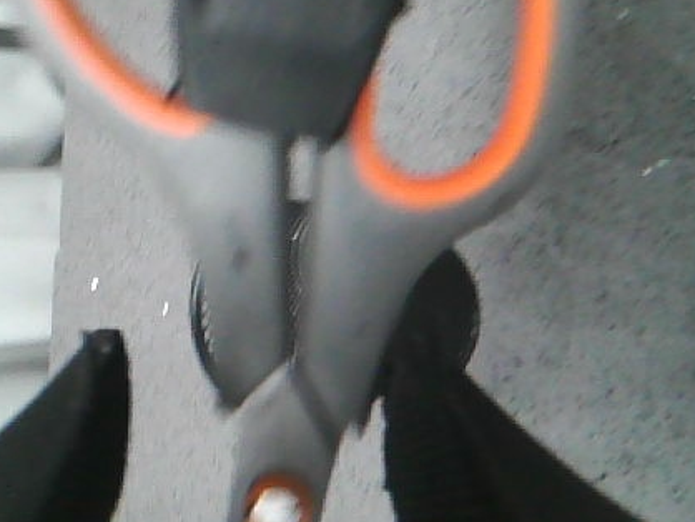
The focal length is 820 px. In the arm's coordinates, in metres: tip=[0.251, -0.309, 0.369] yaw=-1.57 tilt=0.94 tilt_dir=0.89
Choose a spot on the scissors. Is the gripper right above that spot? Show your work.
Scissors: at (276, 245)
Spot straight below the gripper: (257, 393)
Gap right in the image ≈ 0.012 m
Gap up in the image ≈ 0.020 m
Image right, in the arm's axes = (cos(yaw), sin(yaw)) = (cos(-1.57), sin(-1.57)) = (0.001, -1.000)
Image up, in the arm's axes = (-sin(yaw), cos(yaw)) = (1.000, 0.001)
Move = gap right · image right + gap up · image up = 0.012 · (0.001, -1.000) + 0.020 · (1.000, 0.001) = (0.020, -0.012) m
Goal = tip + move = (0.251, -0.309) + (0.020, -0.012) = (0.271, -0.321) m
Distance to move = √(0.020² + (-0.012)²) = 0.023 m
Lined up (within 0.02 m)? 0.023 ≥ 0.02, so no
